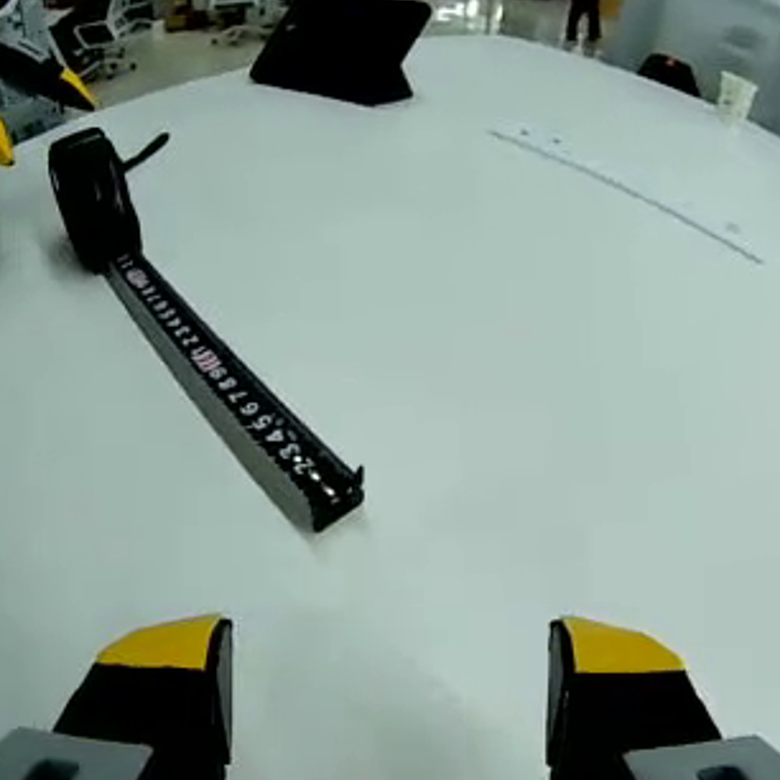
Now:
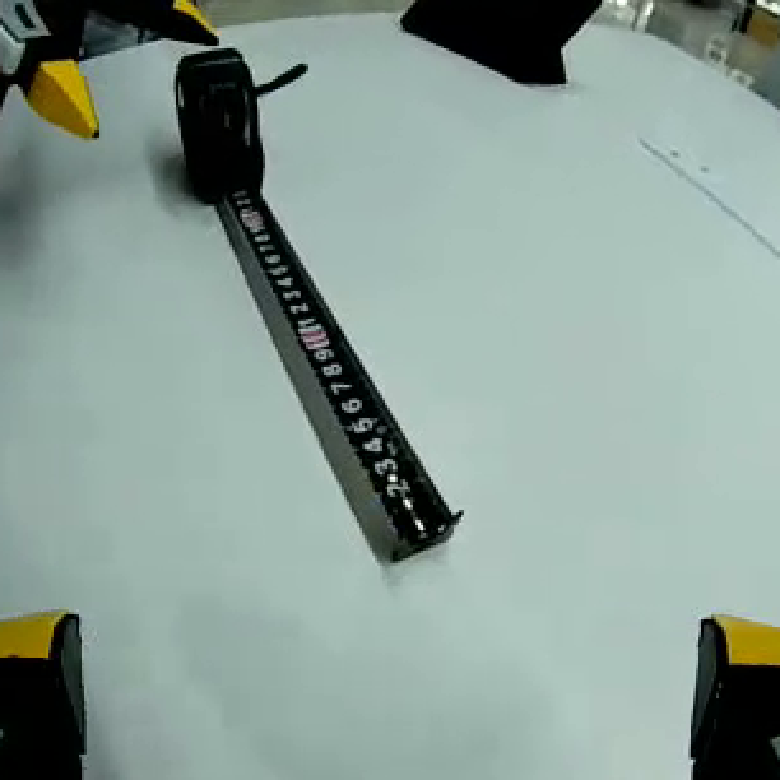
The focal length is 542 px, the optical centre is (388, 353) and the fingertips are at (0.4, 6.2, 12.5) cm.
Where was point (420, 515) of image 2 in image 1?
[328, 483]
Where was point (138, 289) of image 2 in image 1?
[48, 355]
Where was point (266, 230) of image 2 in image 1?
[151, 283]
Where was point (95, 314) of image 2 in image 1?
[14, 382]
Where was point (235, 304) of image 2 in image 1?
[134, 350]
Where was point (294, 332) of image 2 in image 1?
[188, 361]
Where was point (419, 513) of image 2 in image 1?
[327, 482]
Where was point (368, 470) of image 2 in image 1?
[274, 457]
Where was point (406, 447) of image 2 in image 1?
[304, 430]
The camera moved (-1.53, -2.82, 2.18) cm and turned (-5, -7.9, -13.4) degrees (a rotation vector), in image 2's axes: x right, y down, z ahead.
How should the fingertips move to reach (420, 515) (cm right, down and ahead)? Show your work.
Same point in image 1: (328, 483)
Lens distortion: small
With the camera's turn undone = (328, 483) rotated by (5, 7.9, 13.4) degrees = (380, 425)
Disparity in y = 425 - 515 = -90 px
Pixels from centre = 425 - 353 = 72 px
Depth = (focal length · move down - pixels from centre · move ahead) / disparity = (542 · (-2.82) - 72 · 2.18) / (-90) = (-1528.44 - 156.96) / (-90) = -1685.4 / (-90) = 18.7 cm
Right of the camera ≈ 1.2 cm
Down from the camera ≈ 5.8 cm
Offset = (right, down, depth) - fingertips = (1.2, 5.8, 18.7) - (0.4, 6.2, 12.5) = (0.8, -0.4, 6.2) cm
Between the fingers? no
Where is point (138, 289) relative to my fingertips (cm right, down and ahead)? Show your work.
Same point in image 1: (48, 355)
Lens distortion: too large to triangulate
Depth ≈ 25.8 cm
Right of the camera ≈ -12.9 cm
Down from the camera ≈ -3.3 cm
Offset = (right, down, depth) - fingertips = (-12.9, -3.3, 25.8) - (0.4, 6.2, 12.5) = (-13.3, -9.5, 13.3) cm
Between the fingers? no
